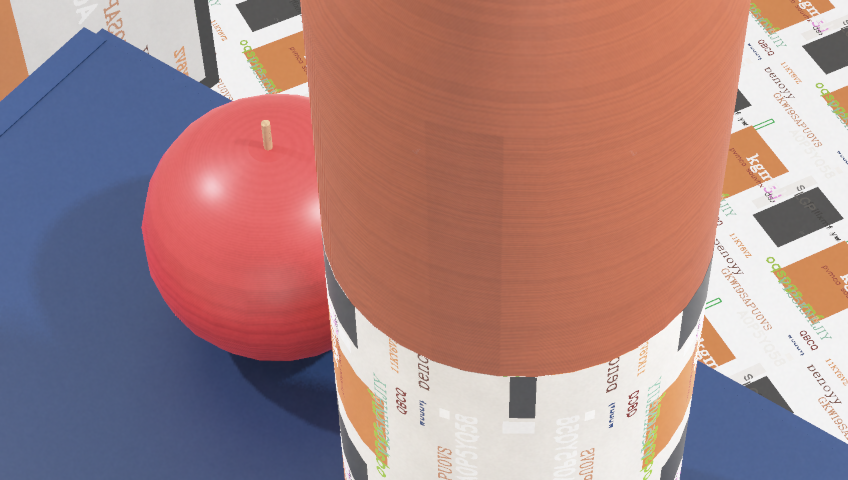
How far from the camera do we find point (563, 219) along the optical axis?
39.4 cm

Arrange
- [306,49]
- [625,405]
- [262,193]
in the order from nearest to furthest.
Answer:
1. [306,49]
2. [625,405]
3. [262,193]

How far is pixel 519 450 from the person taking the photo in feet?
1.504

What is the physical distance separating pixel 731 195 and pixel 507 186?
1.893 m

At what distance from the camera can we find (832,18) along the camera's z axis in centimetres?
241.0

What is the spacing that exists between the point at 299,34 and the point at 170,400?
1815mm

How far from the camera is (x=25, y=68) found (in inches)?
38.29

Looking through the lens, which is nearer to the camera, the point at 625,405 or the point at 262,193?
the point at 625,405

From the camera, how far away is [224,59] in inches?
94.03

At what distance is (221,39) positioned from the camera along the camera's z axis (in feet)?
7.900

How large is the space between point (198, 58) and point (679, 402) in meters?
0.627

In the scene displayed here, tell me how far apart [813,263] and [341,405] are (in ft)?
5.729

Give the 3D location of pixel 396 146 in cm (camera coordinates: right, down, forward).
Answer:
(-0.5, -1.8, 38.8)

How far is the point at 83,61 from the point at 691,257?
1.077 feet

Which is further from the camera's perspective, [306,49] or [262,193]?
[262,193]

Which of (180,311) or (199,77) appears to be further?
(199,77)

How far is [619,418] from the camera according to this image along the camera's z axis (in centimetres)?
45.9

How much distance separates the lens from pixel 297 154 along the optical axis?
1.910 ft

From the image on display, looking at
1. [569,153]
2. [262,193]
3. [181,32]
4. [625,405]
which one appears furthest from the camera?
[181,32]

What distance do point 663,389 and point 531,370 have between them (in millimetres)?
44

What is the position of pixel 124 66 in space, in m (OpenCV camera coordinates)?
(-0.101, -0.059, 0.702)

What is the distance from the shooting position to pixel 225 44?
2.403 m

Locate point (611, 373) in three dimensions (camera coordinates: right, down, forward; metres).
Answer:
(0.040, 0.028, 0.442)
